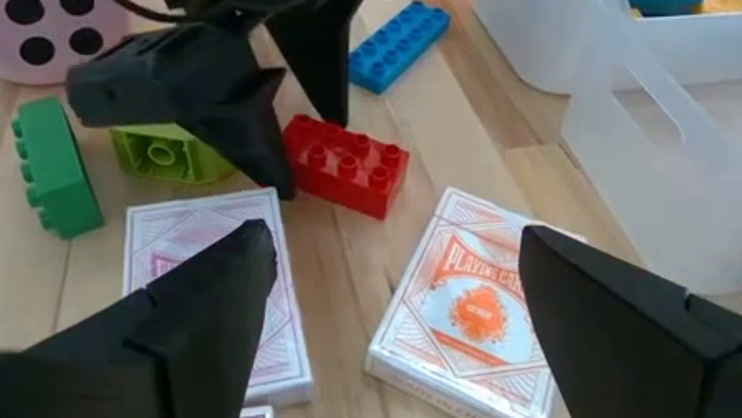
Input: To swap the places of the green block at (60, 198) and the blue block at (385, 57), which way in the image must the green block at (60, 198) move, right or left?
Output: right
Input: If someone looked at this image through the back of the sheet, on which side of the green block at (60, 198) would they see the blue block at (385, 57), right or left?
Output: left
Input: If the camera were focused on the blue block at (385, 57), would switching to the green block at (60, 198) mean focusing farther away?
Output: no
Input: Would the green block at (60, 198) have a smaller row number than the blue block at (385, 57) in an image array where row 0 is the top?
Output: no
